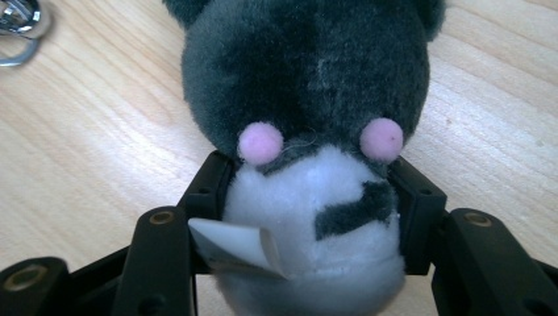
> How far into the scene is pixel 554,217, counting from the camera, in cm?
10.4 centimeters
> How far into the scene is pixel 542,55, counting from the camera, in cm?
10.6 centimeters
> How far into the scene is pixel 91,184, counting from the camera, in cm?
12.1 centimeters
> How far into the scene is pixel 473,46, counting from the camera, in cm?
10.8 centimeters
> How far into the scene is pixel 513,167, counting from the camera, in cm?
10.6 centimeters
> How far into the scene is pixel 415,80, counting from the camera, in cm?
7.3 centimeters
